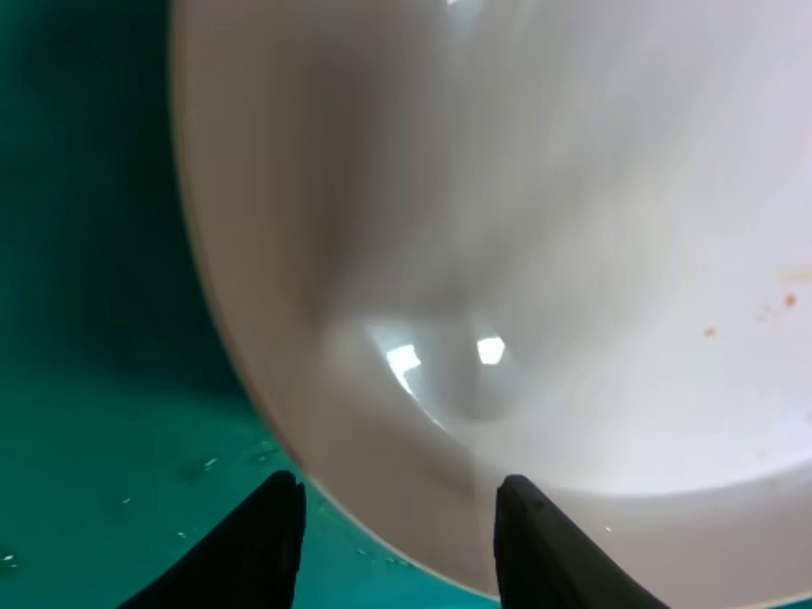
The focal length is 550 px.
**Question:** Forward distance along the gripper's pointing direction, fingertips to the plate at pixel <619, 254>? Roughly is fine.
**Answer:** Close to 2 cm.

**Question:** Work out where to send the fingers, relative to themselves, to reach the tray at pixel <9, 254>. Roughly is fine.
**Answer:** About 6 cm to the left, 4 cm up and 1 cm forward.

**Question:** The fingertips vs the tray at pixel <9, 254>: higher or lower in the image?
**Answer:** The fingertips are lower in the image.

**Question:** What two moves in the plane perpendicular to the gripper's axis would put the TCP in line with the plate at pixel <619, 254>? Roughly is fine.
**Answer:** To line the gripper up with the plate at pixel <619, 254> in its own frame, it should move 4 cm to the right and 4 cm up.

